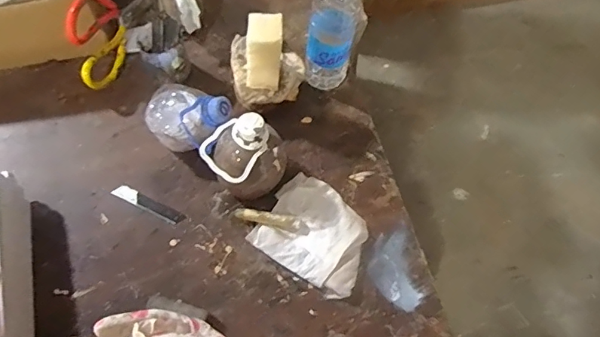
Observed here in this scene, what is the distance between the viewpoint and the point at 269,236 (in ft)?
1.924

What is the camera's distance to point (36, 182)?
1.973 feet

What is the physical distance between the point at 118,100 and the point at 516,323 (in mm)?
1222

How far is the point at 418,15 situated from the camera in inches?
65.01

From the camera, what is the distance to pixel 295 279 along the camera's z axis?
0.580 meters

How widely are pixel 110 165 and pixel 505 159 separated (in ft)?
4.331

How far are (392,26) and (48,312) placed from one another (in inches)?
56.35

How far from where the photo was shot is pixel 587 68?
5.390 feet

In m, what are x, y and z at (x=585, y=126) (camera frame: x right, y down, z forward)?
(0.943, -0.139, 1.543)

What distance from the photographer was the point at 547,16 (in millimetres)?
1734

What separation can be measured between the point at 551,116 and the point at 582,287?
55.8 centimetres

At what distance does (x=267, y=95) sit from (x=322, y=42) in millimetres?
103

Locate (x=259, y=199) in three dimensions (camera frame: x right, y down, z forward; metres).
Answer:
(-0.054, 0.041, 0.617)

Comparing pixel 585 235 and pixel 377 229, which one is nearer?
pixel 377 229

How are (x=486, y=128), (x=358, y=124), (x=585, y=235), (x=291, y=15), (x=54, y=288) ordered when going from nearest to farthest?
(x=54, y=288), (x=358, y=124), (x=291, y=15), (x=585, y=235), (x=486, y=128)

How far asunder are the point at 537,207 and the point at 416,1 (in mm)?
813

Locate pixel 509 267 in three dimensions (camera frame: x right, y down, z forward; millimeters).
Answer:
(629, 297, 1403)

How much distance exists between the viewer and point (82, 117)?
0.647 meters

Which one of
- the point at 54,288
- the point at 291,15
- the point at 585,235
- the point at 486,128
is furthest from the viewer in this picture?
the point at 486,128

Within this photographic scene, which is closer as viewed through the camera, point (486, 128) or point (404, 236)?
point (404, 236)

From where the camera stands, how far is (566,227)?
4.777ft

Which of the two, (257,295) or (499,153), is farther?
(499,153)

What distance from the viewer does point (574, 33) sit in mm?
1717
